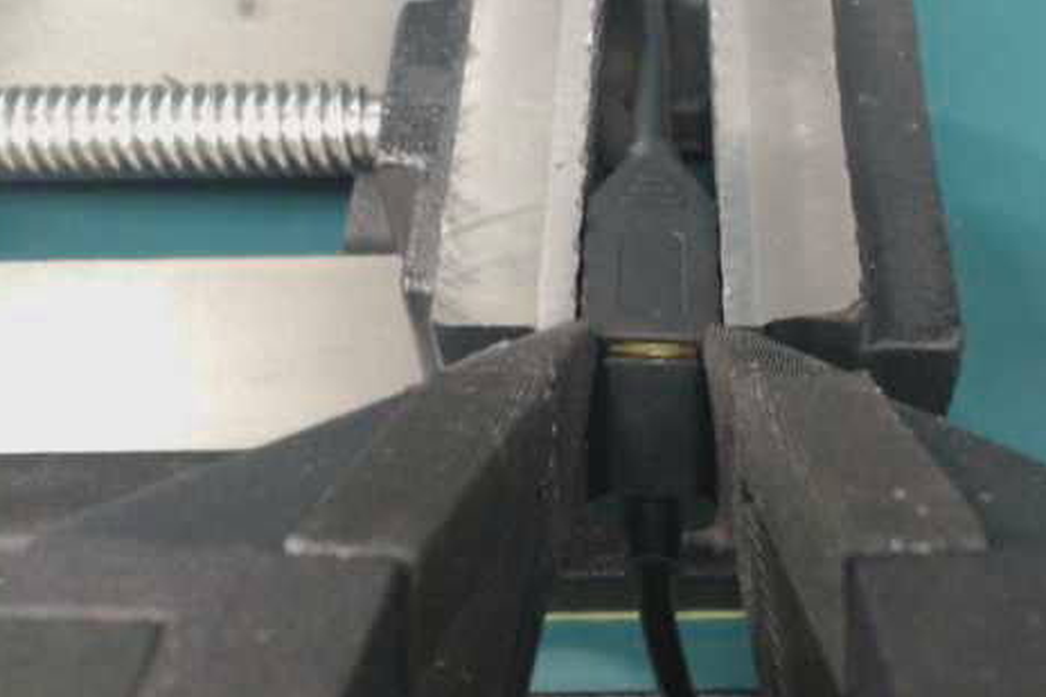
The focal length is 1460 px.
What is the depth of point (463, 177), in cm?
20.2
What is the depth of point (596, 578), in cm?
22.1
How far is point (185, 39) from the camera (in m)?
0.282
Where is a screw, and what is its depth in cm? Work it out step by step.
Position in the image: (233, 129)
Endpoints: (159, 86), (160, 177)
Size in pixels = √((160 − 159)² + (177 − 86)²) = 91 px
Real size ≈ 1.5 cm
Depth = focal length × real size / size in pixels = 1460 × 1.5 / 91 = 24.1 cm
